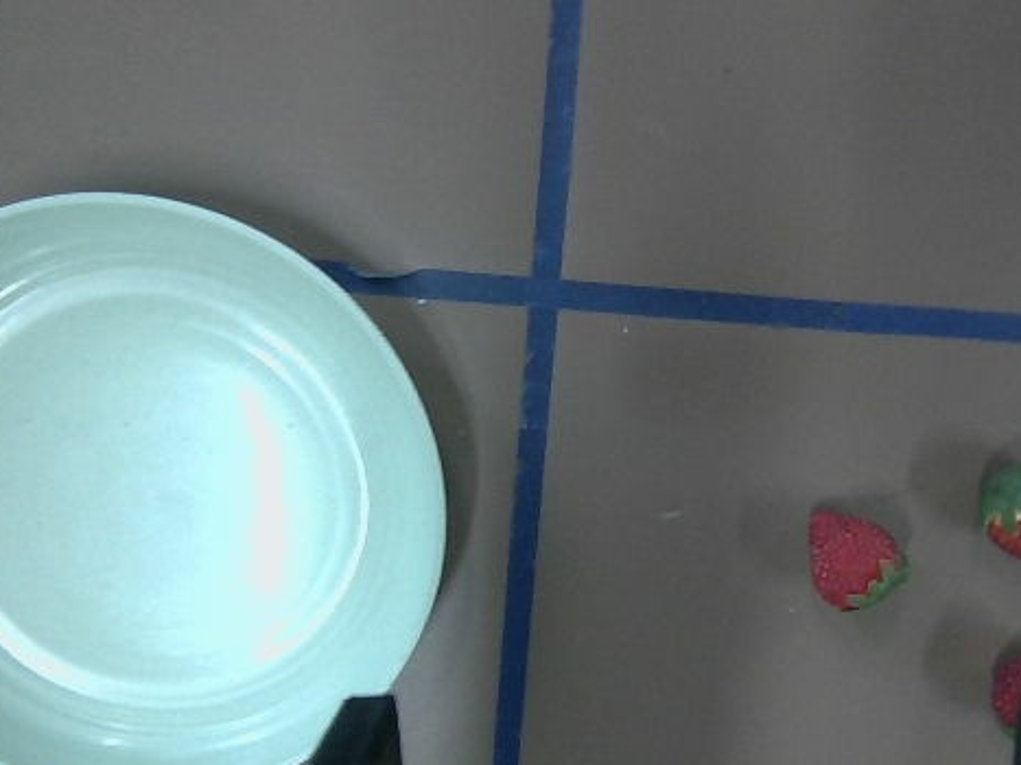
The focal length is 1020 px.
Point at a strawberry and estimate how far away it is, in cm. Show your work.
Position in the image: (860, 560)
Opposite edges: (812, 560), (908, 560)
Apparent span = 908 - 812 = 96 px
Actual span ≈ 3.2 cm
Depth = focal length · actual span / apparent span = 1020 · 3.2 / 96 = 34.0 cm
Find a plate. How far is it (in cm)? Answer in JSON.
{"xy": [180, 527], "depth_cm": 34.2}
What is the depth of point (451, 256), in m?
0.333
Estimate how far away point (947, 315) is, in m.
0.349
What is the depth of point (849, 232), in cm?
34.0
